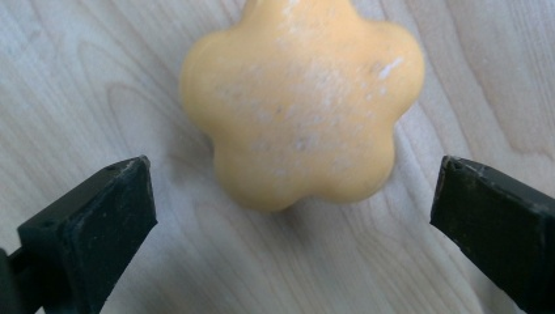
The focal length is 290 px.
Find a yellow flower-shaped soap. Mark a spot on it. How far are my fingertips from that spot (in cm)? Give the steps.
Where the fingertips would meet: pixel (299, 173), depth ≈ 11.2 cm
Yellow flower-shaped soap: pixel (301, 83), depth ≈ 6.7 cm
Forward = object depth - fingertip depth = 6.7 - 11.2 = -4.5 cm
Right of the fingertips ≈ -0.3 cm
Down from the fingertips ≈ -2.4 cm
Straight-line distance = √(forward² + right² + down²) = √((-4.5)² + (-0.3)² + (-2.4)²) = 5.1 cm
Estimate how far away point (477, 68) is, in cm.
10.2
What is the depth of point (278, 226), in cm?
11.4
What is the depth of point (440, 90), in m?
0.104
